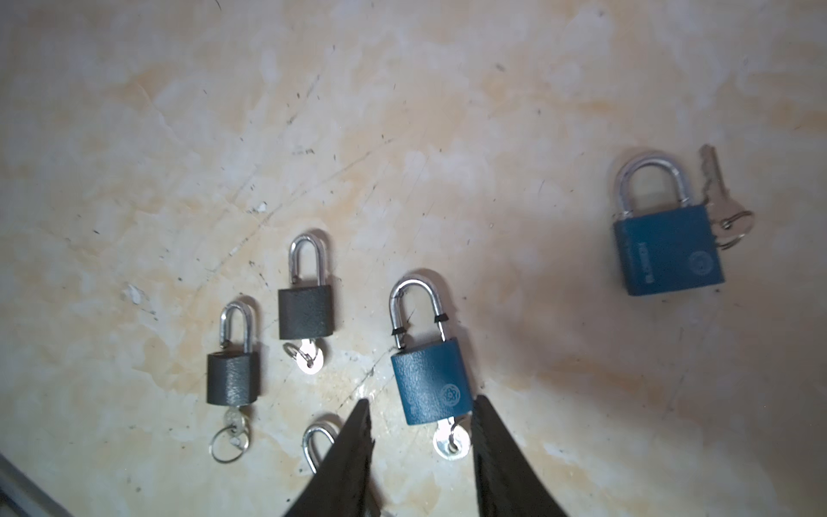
Query: If the blue padlock near (429, 369) were in the middle of the frame, which direction, right or left, would the camera turn to put the silver shackle near (653, 158) there instead?
Result: Right
Query: If this photo were printed mirror-reversed across a two-page spread, which page would the silver shackle near (653, 158) be on, left or right?
Result: Left
Query: Suppose the key near (730, 218) is to be moved into the blue padlock near (429, 369)'s column of the photo. Is the needed shift toward the left?
Result: Yes
Query: Cropping in from just one edge, from which edge, top or bottom, would the silver shackle near (653, 158) survive longer than the blue padlock near (429, 369)?
Result: Bottom
Query: To centre the key near (730, 218), which direction would be productive to pan, right or left?
Result: Right
